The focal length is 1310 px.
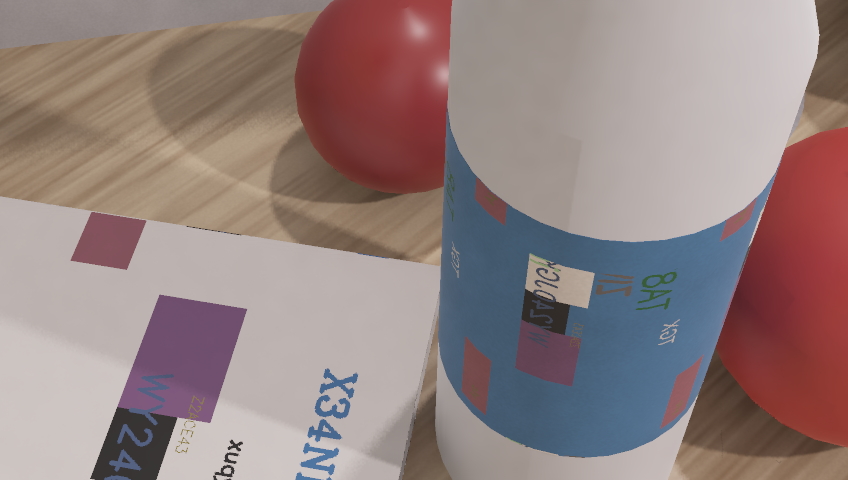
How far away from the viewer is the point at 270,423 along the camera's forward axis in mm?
314

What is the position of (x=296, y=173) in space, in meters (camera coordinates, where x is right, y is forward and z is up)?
(-0.036, 0.373, 0.019)

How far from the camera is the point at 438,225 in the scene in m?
0.362

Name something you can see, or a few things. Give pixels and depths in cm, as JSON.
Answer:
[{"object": "ball", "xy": [378, 91], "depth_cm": 32.6}]

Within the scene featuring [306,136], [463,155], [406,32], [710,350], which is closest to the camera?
[463,155]

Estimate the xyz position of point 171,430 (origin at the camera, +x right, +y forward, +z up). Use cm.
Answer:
(-6.0, 31.2, -4.5)

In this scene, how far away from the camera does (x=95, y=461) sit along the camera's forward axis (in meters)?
0.307

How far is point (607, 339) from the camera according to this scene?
0.783 ft

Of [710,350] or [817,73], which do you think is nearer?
[710,350]

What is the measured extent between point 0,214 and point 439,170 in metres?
0.118

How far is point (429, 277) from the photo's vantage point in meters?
0.340

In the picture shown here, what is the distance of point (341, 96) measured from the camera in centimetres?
33.0

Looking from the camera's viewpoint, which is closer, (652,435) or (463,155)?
(463,155)

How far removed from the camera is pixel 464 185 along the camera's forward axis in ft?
0.755

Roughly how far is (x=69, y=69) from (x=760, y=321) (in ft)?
0.730

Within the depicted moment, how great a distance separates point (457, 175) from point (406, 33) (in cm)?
10.3

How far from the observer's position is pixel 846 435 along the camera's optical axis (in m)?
0.292

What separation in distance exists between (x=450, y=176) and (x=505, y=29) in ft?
0.148
